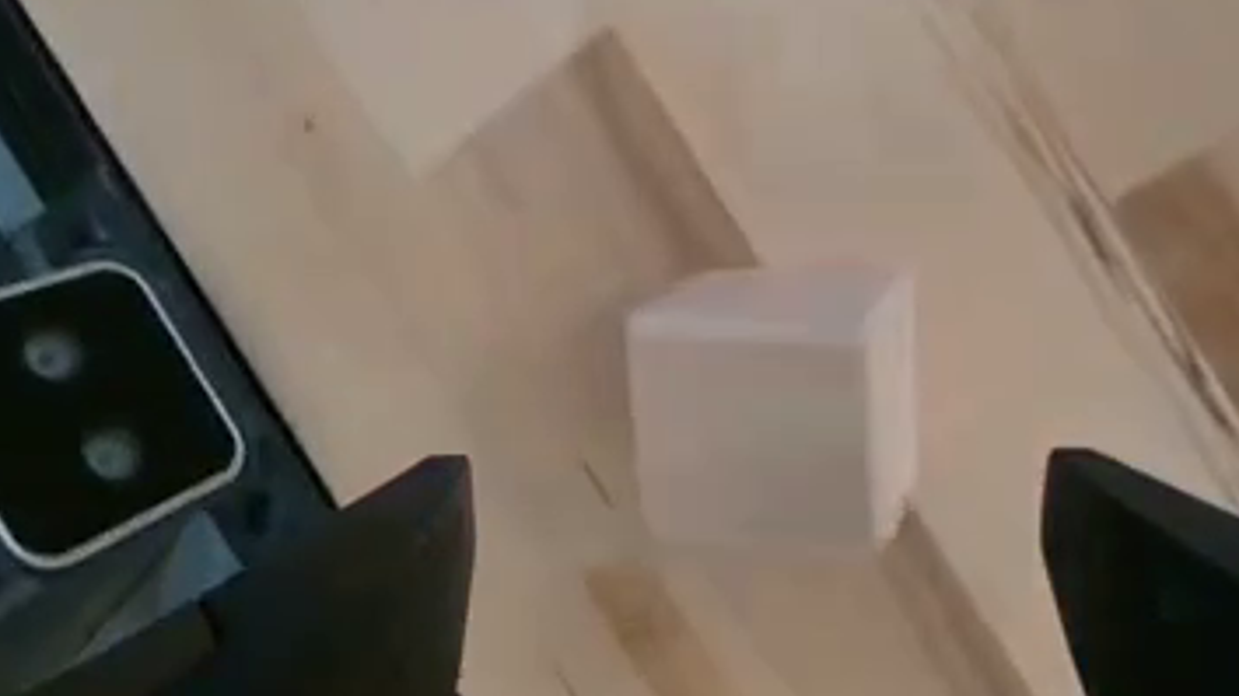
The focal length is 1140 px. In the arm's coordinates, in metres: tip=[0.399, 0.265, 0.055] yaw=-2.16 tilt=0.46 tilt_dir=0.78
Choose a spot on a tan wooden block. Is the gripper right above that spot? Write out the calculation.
Tan wooden block: at (768, 354)
Going straight down, the gripper lands at: (863, 393)
Error right in the picture ≈ -0.011 m
Error up in the picture ≈ 0.005 m
Picture right, in the arm's axes = (cos(yaw), sin(yaw)) = (cos(-2.16), sin(-2.16)) = (-0.556, -0.831)
Picture up, in the arm's axes = (-sin(yaw), cos(yaw)) = (0.831, -0.556)
Move = error right * picture right + error up * picture up = -0.011 * (-0.556, -0.831) + 0.005 * (0.831, -0.556) = (0.010, 0.006) m
Target = tip + move = (0.399, 0.265) + (0.010, 0.006) = (0.409, 0.271) m
Length of the move = sqrt(0.010^2 + 0.006^2) = 0.012 m
Lined up (within 0.02 m)? 0.012 < 0.02, so yes
